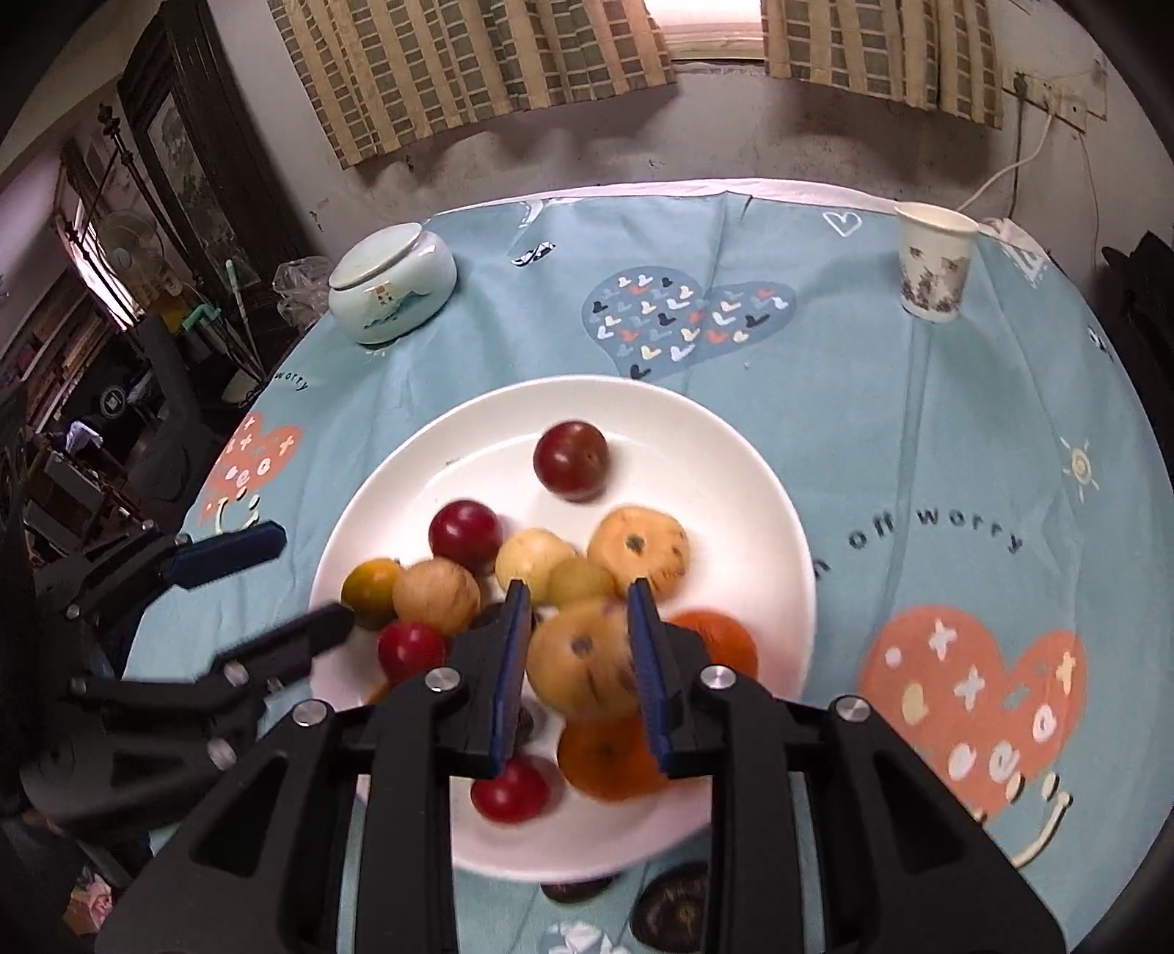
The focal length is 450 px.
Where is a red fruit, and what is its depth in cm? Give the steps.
Position in the image: (572, 459)
Edge pixels: (571, 420), (571, 500)
Size in the image = 500 - 420 = 80 px
Actual size ~ 4.0 cm
Depth = focal length * actual size / size in the image = 450 * 4.0 / 80 = 22.5 cm
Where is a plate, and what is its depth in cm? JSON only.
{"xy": [679, 459], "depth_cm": 22.6}
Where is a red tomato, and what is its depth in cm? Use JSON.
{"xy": [515, 796], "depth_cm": 14.3}
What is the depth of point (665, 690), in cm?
7.6
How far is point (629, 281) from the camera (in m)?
0.36
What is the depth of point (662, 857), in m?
0.14
